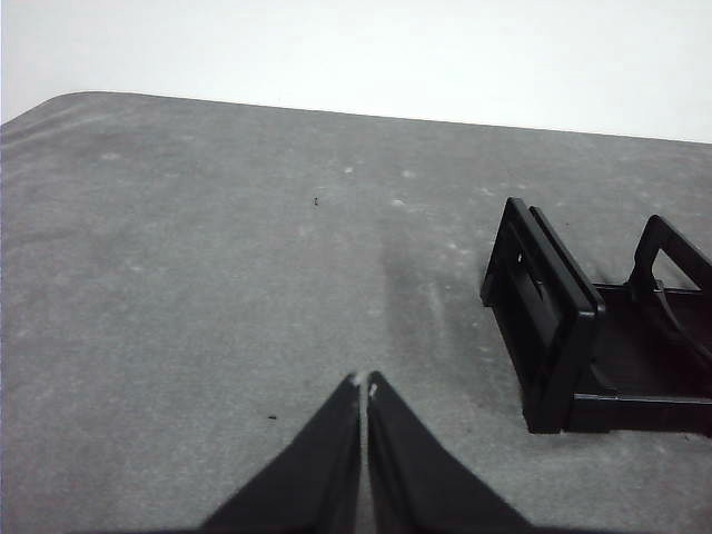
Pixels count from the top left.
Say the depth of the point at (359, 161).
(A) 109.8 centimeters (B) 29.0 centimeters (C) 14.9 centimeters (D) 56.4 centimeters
(D) 56.4 centimeters

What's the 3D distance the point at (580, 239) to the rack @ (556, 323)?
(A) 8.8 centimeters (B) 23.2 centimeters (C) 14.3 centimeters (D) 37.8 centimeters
(B) 23.2 centimeters

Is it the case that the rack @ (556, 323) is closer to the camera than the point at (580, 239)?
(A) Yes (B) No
(A) Yes

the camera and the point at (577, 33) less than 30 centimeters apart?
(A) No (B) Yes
(A) No

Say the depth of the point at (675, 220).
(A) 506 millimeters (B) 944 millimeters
(A) 506 millimeters

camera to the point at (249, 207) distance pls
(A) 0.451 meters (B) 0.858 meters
(A) 0.451 meters

